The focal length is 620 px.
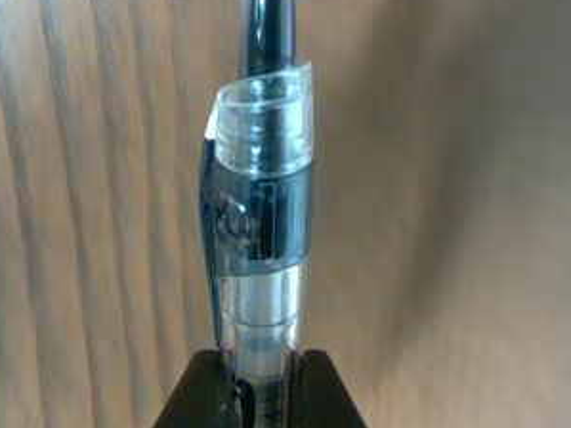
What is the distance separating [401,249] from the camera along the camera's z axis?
182 mm

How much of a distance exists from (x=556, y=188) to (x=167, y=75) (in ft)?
0.380

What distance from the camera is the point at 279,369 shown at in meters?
0.086

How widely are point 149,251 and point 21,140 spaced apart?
0.044 meters

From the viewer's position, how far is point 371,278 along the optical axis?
185 millimetres

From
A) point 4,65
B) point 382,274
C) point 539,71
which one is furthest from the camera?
point 382,274

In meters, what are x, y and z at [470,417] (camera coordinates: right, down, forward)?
(0.064, 0.070, 0.224)

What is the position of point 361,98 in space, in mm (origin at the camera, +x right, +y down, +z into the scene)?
(19, -29, 157)

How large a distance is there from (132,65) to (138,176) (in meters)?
0.029

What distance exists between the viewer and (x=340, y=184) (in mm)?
168

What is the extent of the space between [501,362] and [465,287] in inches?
1.44

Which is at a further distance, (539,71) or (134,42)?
(539,71)

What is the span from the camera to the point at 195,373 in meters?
0.086

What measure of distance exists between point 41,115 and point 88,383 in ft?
0.275

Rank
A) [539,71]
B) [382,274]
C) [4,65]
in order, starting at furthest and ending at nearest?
[382,274] → [539,71] → [4,65]

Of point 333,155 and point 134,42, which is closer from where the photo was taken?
point 134,42

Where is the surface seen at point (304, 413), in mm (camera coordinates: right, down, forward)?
(2, 23, 75)

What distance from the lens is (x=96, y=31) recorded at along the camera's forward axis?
136mm

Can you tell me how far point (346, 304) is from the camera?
0.188 m

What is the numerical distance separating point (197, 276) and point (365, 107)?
2.55 inches

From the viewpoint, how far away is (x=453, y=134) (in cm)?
16.7

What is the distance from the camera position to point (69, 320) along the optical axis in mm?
172
